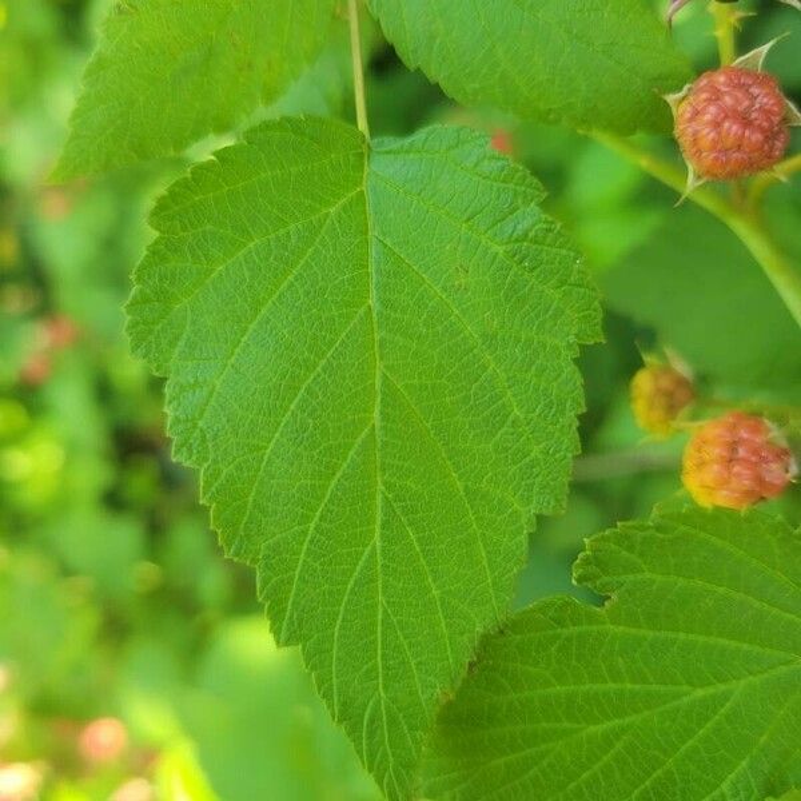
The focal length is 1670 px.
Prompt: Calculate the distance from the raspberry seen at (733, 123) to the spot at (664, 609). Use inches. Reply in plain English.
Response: Estimated: 2.0 inches.

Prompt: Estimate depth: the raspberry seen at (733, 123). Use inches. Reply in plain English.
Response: The camera is 6.8 inches from the raspberry seen at (733, 123).

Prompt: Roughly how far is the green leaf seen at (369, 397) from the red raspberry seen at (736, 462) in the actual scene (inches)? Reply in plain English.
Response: The distance is about 1.7 inches.

